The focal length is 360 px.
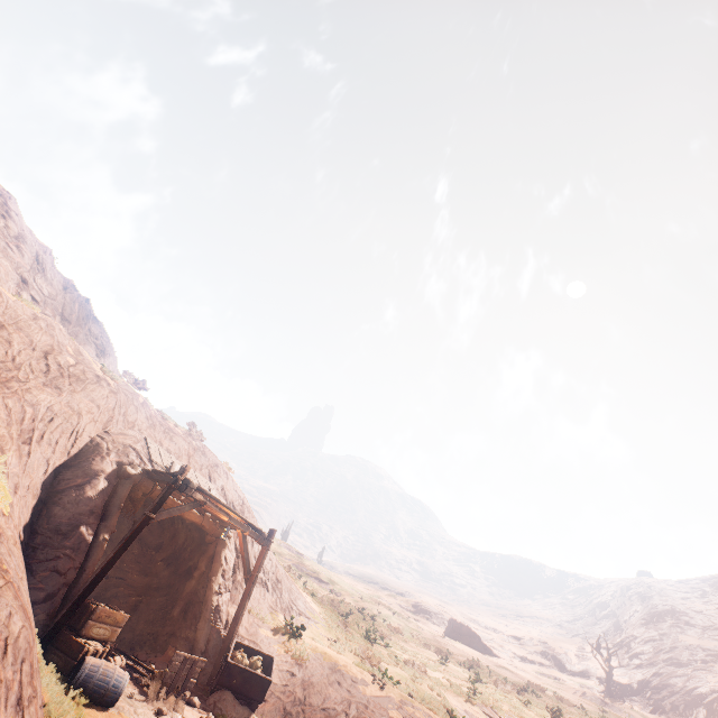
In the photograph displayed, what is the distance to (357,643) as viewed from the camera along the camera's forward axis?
17625mm

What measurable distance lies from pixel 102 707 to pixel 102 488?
5.35m

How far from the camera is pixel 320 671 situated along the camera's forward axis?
40.1 feet

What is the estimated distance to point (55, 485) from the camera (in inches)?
404

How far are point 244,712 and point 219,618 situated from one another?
129 inches

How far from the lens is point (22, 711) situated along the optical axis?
15.0 ft

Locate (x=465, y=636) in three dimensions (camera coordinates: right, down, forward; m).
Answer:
(13.88, 36.35, 47.00)

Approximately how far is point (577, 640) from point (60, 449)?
85.1 metres

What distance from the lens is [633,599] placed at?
68375 millimetres

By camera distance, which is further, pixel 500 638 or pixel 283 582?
pixel 500 638

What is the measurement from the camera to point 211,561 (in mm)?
14242

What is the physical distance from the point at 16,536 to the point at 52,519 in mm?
3623

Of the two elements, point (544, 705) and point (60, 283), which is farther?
point (60, 283)

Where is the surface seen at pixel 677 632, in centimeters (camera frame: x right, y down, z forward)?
(4726, 4059, 5334)

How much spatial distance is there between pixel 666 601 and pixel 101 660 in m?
89.1

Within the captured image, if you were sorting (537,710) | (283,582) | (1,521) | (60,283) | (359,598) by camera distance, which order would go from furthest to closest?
1. (359,598)
2. (60,283)
3. (537,710)
4. (283,582)
5. (1,521)

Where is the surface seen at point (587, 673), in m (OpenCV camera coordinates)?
(31.40, 43.28, 49.38)

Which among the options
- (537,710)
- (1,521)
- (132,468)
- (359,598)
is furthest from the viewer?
(359,598)

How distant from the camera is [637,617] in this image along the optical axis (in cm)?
6269

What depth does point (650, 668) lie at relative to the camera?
47375 mm

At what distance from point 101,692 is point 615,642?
3187 inches

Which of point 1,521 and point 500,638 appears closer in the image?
point 1,521

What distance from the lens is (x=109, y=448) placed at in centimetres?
1182
